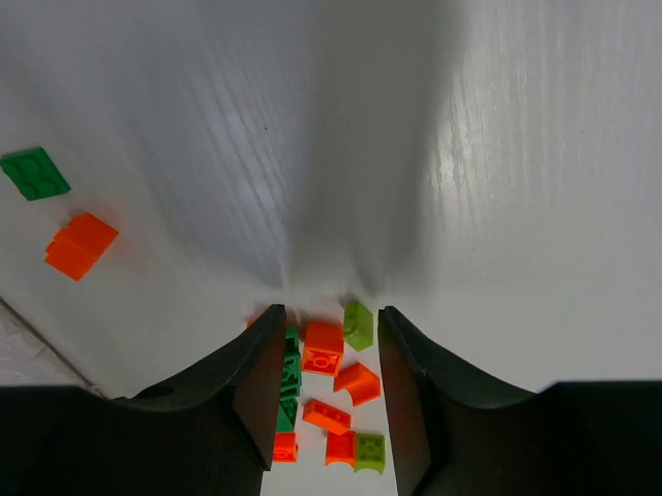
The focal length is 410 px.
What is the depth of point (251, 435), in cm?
8.6
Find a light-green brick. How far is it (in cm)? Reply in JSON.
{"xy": [358, 324], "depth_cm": 15.5}
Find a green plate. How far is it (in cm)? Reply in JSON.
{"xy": [34, 173], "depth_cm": 13.3}
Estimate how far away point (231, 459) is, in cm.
7.1
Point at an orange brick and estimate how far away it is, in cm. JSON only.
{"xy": [81, 244], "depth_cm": 13.7}
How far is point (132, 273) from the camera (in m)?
0.159
